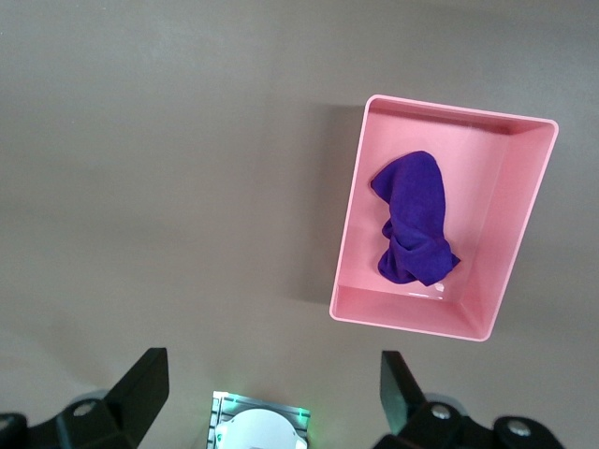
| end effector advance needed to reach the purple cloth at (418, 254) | 377 millimeters |
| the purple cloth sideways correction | 190 millimeters right |
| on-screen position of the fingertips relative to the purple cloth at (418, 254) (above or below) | below |
